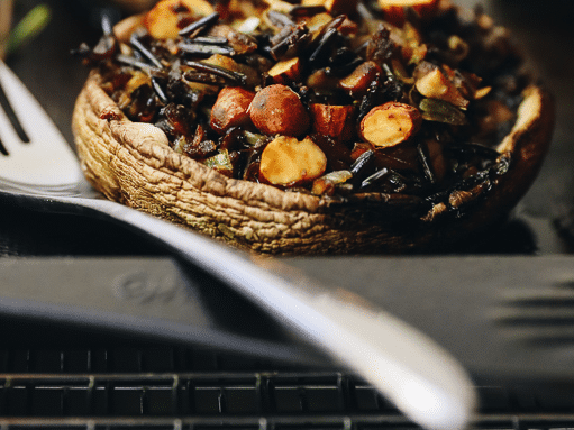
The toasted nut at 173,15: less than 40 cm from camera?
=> yes
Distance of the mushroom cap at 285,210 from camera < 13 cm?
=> no
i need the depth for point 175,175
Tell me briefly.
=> The image puts point 175,175 at a depth of 18.8 cm.
